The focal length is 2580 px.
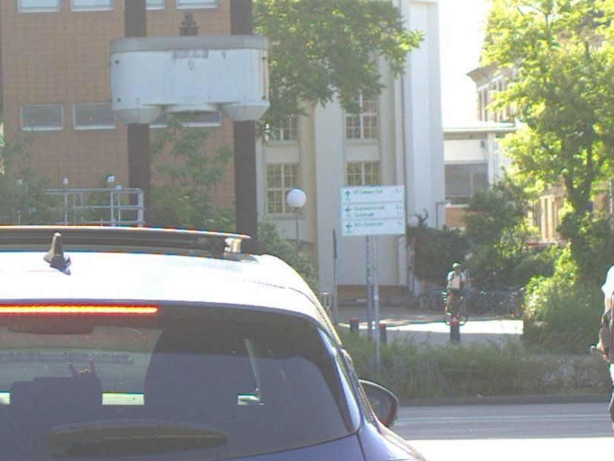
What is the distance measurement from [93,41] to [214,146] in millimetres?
12396

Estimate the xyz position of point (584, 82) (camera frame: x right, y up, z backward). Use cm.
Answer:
(815, 431, -7675)

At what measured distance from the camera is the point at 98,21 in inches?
3128

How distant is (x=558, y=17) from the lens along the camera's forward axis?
263 feet

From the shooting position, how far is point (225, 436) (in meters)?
4.93

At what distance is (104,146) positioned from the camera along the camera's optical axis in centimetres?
7942

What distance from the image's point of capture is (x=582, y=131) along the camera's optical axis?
77.6m

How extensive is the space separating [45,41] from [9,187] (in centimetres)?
3882

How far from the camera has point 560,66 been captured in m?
79.7

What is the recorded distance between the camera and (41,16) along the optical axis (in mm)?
79284

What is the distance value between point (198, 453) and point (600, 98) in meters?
72.5

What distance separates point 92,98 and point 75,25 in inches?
89.5

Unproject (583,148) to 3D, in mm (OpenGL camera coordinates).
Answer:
(8522, 2502, -80444)

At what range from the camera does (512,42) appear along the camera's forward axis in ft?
263

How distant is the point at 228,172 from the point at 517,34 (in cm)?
1638

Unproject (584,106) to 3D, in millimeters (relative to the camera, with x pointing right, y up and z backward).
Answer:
(8088, 3590, -76241)

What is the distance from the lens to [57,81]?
79330 millimetres
